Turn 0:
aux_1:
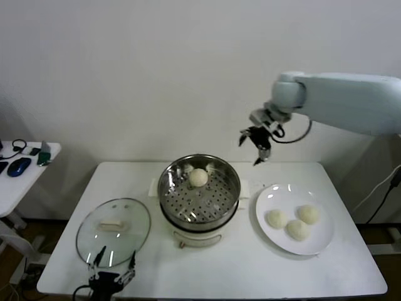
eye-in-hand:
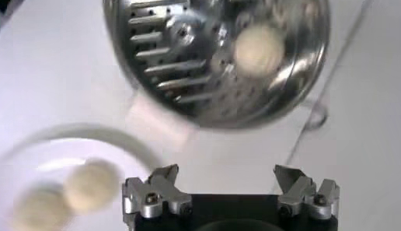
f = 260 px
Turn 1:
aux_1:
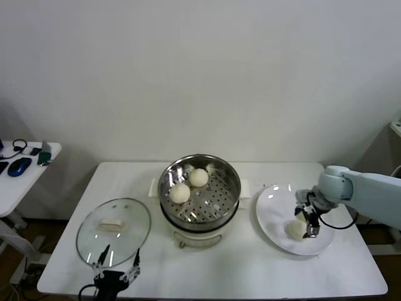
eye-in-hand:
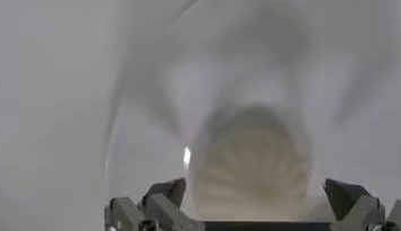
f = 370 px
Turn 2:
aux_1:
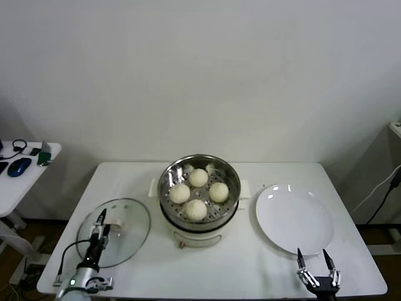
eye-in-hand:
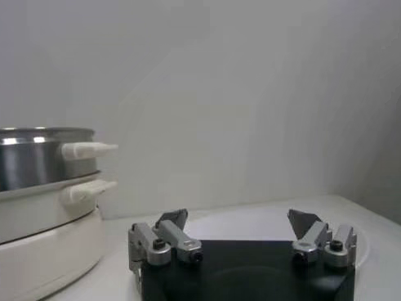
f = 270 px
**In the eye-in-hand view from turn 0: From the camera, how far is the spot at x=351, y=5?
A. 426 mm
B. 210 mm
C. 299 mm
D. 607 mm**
D. 607 mm

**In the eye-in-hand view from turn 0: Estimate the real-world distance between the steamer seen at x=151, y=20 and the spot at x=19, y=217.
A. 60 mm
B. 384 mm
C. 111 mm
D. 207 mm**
B. 384 mm

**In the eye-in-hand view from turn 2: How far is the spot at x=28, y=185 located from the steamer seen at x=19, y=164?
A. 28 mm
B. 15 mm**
A. 28 mm

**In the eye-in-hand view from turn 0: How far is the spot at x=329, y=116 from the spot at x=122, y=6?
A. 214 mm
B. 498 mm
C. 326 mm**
B. 498 mm

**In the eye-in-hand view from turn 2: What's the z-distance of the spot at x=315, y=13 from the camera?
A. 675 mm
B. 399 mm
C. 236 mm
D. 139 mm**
A. 675 mm

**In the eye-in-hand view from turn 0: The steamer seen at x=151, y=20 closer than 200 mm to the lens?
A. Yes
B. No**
B. No

